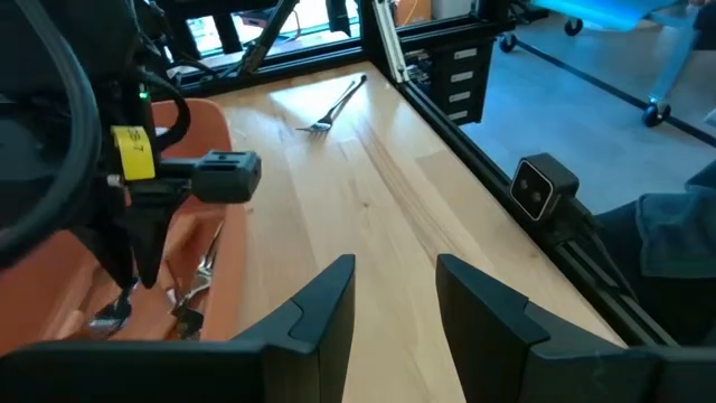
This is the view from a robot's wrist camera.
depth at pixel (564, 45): 270.0 centimeters.
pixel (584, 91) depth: 220.6 centimeters.
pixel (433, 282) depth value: 30.3 centimeters.
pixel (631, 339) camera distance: 25.5 centimeters.
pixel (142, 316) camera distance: 29.6 centimeters.
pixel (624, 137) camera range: 183.9 centimeters.
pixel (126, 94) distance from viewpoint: 19.1 centimeters.
